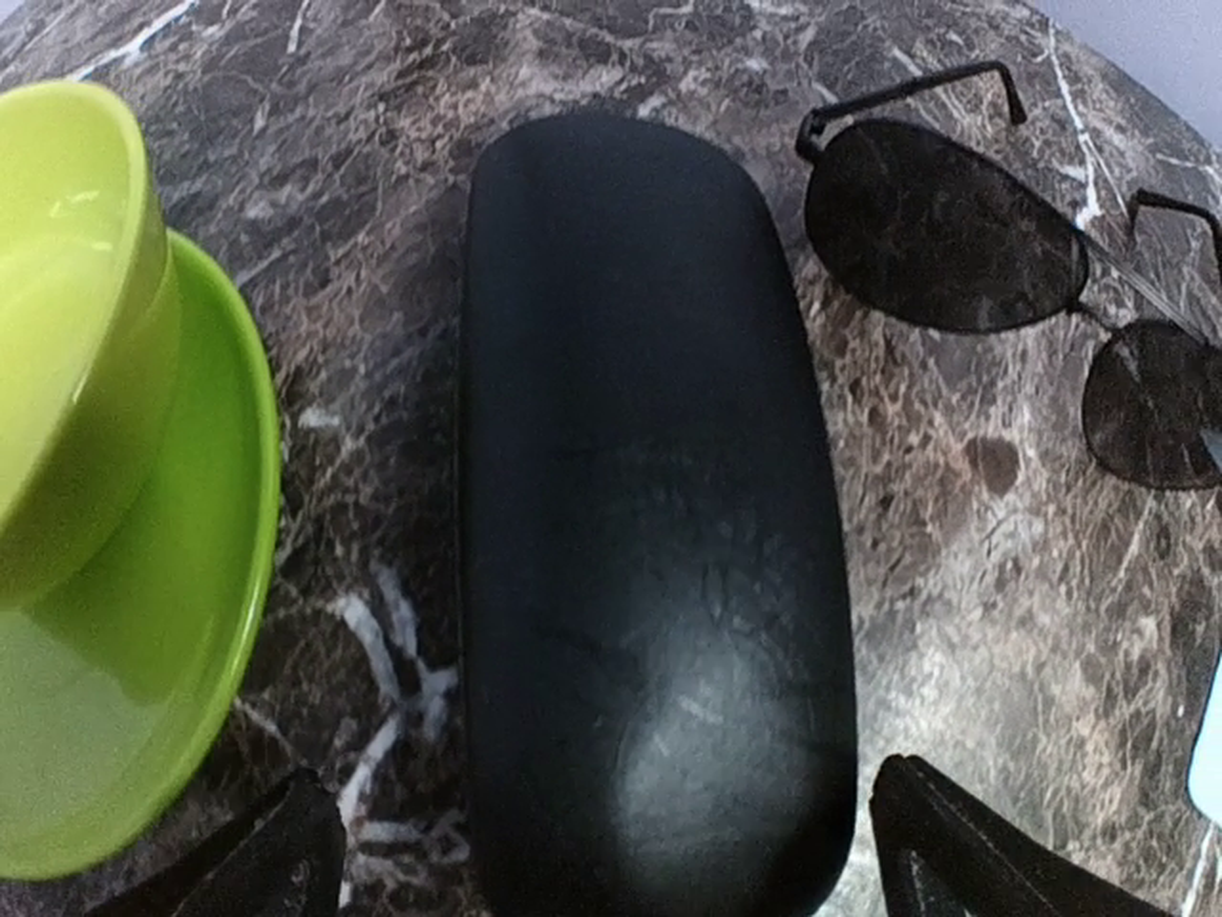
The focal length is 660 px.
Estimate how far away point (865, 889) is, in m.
0.10
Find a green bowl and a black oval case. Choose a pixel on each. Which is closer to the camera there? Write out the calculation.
Green bowl: at (58, 205), depth ≈ 10.6 cm
Black oval case: at (659, 631), depth ≈ 8.4 cm
Compare the depths: 8.4 < 10.6
Closer to the camera: black oval case
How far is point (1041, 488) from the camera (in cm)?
13.7
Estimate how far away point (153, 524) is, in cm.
11.1
